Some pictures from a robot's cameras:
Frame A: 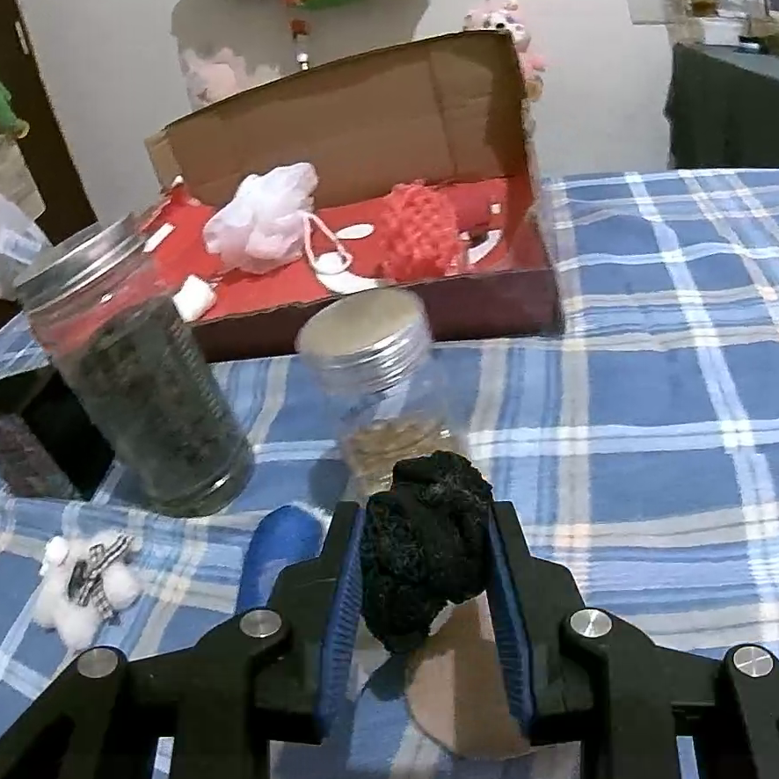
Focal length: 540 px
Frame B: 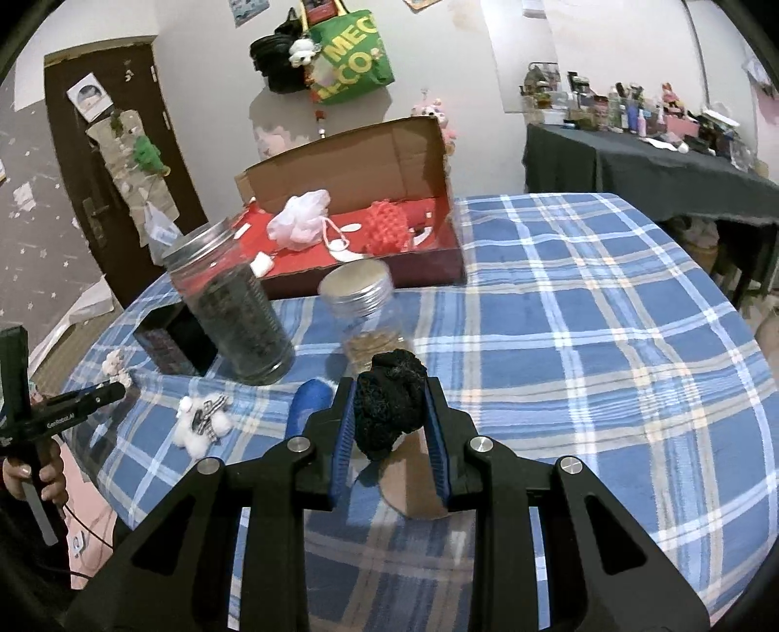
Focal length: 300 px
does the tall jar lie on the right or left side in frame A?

left

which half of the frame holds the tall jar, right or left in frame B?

left

